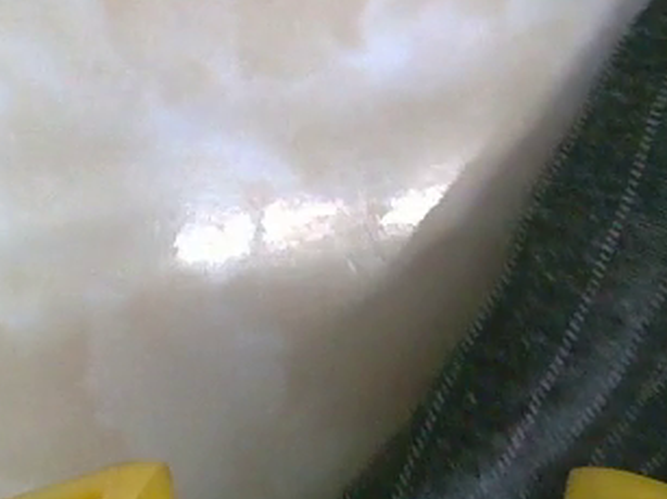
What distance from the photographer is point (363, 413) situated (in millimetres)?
129

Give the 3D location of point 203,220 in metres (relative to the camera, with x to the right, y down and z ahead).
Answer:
(-0.018, -0.004, 0.119)

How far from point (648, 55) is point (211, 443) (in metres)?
0.085

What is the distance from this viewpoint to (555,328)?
11.5 cm

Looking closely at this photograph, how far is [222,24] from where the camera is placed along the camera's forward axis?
0.116 metres

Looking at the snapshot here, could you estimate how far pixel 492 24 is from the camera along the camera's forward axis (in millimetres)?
126

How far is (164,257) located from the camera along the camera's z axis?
0.118m

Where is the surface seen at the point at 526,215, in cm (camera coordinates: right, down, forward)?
(2.8, -0.5, 12.4)

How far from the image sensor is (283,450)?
0.126 m

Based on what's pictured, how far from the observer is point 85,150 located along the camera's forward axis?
11.4 centimetres

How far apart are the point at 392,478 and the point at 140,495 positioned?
4.4cm

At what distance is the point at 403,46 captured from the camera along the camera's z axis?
12.3cm

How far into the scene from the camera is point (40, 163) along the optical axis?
4.42 inches

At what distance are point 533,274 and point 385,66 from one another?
36mm

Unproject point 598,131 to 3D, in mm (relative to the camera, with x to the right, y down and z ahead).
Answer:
(39, -17, 122)

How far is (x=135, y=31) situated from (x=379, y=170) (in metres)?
0.039

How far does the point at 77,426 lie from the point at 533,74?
0.083 m

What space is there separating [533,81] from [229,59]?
0.046m
